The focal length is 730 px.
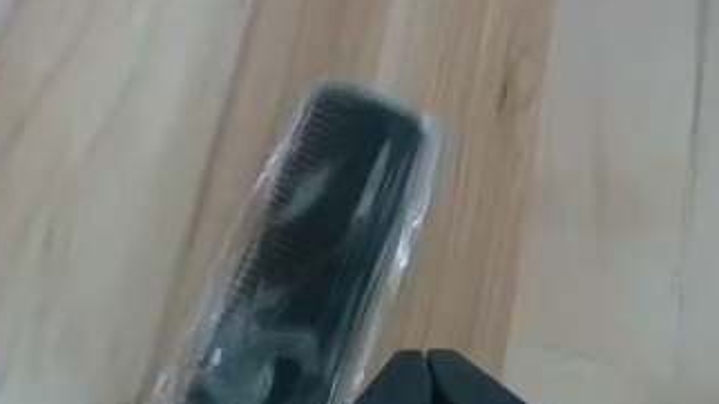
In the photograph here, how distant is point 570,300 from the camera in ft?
0.567

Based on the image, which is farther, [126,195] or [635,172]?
[635,172]

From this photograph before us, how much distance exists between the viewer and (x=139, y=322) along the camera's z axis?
0.500ft

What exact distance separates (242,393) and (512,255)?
0.072m

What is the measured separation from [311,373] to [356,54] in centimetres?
8.1

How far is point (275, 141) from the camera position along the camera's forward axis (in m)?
0.173

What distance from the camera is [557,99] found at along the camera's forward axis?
192 millimetres

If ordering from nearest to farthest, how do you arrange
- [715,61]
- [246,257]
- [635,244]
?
[246,257]
[635,244]
[715,61]

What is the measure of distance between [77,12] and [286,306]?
8.6cm

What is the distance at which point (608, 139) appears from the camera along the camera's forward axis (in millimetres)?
191

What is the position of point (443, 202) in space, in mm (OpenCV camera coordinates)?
(20, 0, 176)

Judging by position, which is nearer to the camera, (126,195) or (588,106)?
(126,195)

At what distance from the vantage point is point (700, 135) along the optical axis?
0.197 m

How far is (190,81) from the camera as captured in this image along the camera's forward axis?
17.4 cm

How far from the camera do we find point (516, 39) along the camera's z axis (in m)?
0.197

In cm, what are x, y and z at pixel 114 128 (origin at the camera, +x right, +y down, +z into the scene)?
(-5.5, -1.6, 16.7)

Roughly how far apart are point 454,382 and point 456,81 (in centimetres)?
11.2

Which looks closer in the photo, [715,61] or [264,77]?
[264,77]

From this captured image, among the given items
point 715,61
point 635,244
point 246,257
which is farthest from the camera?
point 715,61

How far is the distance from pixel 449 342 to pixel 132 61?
9.9 centimetres

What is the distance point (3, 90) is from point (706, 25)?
0.616 feet

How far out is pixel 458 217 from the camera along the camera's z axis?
17.5cm

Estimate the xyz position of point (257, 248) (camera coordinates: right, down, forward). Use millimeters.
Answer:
(-23, 11, 163)
